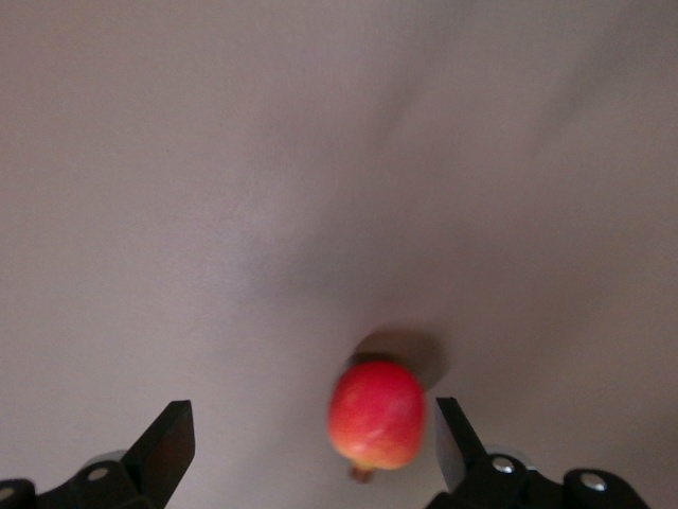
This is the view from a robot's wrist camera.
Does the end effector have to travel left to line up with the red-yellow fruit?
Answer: no
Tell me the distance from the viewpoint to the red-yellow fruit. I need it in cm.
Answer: The depth is 28.8 cm.
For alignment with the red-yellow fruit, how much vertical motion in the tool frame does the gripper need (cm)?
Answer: Roughly 5.9 cm down.
